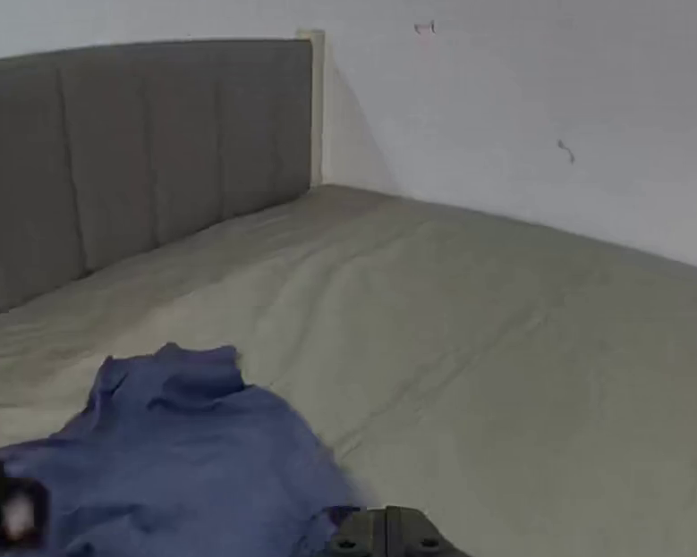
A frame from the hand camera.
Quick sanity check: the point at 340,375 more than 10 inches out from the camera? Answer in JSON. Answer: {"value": true}
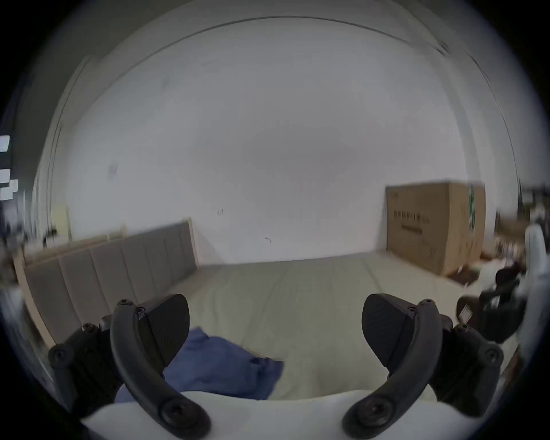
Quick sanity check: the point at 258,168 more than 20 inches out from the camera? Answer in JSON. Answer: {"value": true}
